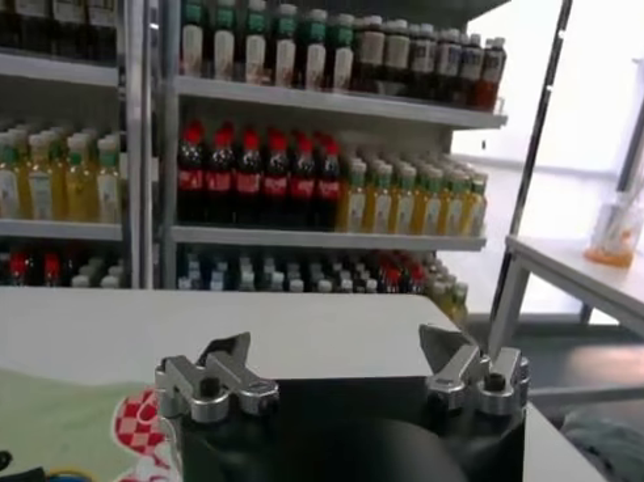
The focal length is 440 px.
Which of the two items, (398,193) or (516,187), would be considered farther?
(516,187)

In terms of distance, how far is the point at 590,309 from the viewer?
2314 millimetres

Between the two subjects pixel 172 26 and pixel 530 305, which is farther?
pixel 530 305

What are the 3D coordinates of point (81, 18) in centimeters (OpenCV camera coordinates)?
(-53.5, -49.5, 97.4)

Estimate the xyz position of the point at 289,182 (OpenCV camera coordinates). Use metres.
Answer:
(-0.085, -0.152, 1.142)

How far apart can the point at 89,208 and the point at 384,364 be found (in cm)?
87.8

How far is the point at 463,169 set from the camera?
1.298 meters

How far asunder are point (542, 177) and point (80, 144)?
1868 millimetres

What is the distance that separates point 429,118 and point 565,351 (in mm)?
1606

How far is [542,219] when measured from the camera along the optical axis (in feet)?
6.808

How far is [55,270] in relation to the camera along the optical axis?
3.508 feet

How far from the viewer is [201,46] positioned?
1.030 metres

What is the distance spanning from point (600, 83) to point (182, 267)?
1.917 meters

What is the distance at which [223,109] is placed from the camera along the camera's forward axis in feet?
4.415

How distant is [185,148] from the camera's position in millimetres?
1053

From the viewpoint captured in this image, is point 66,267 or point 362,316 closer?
point 362,316

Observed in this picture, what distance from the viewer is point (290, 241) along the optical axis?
45.18 inches

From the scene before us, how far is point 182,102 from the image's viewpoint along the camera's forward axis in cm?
131.1

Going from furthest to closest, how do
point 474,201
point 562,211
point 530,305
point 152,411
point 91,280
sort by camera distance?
1. point 530,305
2. point 562,211
3. point 474,201
4. point 91,280
5. point 152,411

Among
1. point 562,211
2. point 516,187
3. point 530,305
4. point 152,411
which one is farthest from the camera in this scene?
point 530,305

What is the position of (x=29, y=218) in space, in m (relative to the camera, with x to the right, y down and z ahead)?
(-0.693, -0.054, 1.032)

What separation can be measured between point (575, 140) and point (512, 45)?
596 millimetres

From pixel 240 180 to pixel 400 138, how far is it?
663 mm
